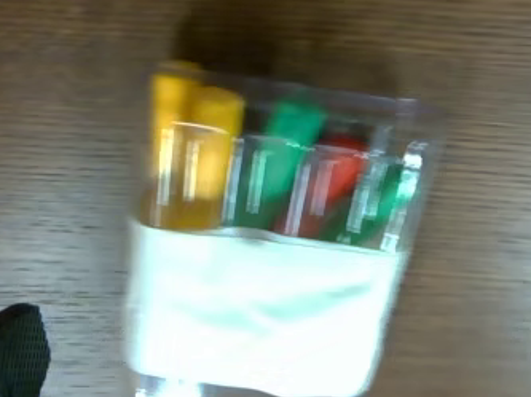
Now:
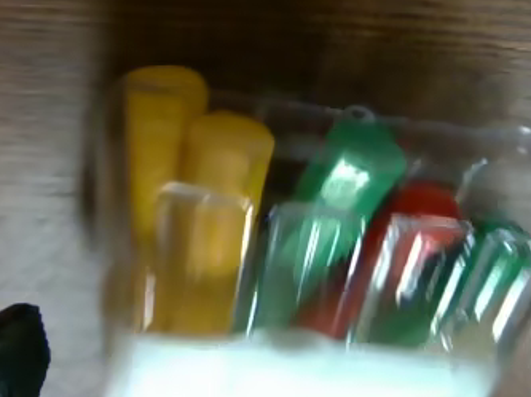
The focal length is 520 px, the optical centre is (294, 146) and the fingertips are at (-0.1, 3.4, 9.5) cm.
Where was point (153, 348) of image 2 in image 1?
[162, 239]
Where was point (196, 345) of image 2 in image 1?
[191, 235]
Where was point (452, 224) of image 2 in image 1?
[357, 152]
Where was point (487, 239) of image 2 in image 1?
[379, 163]
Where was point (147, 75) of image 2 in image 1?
[165, 63]
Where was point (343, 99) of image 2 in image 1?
[289, 80]
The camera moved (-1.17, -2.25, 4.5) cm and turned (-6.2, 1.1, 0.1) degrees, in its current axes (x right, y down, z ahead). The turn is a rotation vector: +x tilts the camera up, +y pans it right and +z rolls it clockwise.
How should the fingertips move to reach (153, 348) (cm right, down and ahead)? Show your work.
In image 1: (162, 239)
Lens distortion: small
With the camera's turn undone = (162, 239) rotated by (6.2, -1.1, -0.1) degrees = (153, 182)
Shift in y = 182 - 348 = -166 px
Pixels from centre = 182 - 146 = 36 px
Depth = (focal length * move down - pixels from centre * move ahead) / shift = (520 * (-2.25) - 36 * 4.5) / (-166) = (-1170 - 162) / (-166) = -1332 / (-166) = 8.0 cm
Right of the camera = (x - centre x) * depth / focal length = (153 - 294) * 8.0 / 520 = -2.2 cm
Down from the camera = (y - centre y) * depth / focal length = (348 - 146) * 8.0 / 520 = 3.1 cm
Offset = (right, down, depth) - fingertips = (-2.2, 3.1, 8.0) - (-0.1, 3.4, 9.5) = (-2.1, -0.3, -1.5) cm
Between the fingers? maybe
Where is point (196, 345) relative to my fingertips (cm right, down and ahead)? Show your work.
In image 1: (191, 235)
Lens distortion: small
With the camera's turn undone = (191, 235) rotated by (6.2, -1.1, -0.1) degrees = (182, 178)
Shift in y = 178 - 345 = -167 px
Pixels from centre = 178 - 146 = 32 px
Depth = (focal length * move down - pixels from centre * move ahead) / shift = (520 * (-2.25) - 32 * 4.5) / (-167) = (-1170 - 144) / (-167) = -1314 / (-167) = 7.9 cm
Right of the camera = (x - centre x) * depth / focal length = (196 - 294) * 7.9 / 520 = -1.5 cm
Down from the camera = (y - centre y) * depth / focal length = (345 - 146) * 7.9 / 520 = 3.0 cm
Offset = (right, down, depth) - fingertips = (-1.5, 3.0, 7.9) - (-0.1, 3.4, 9.5) = (-1.4, -0.4, -1.6) cm
Between the fingers? maybe
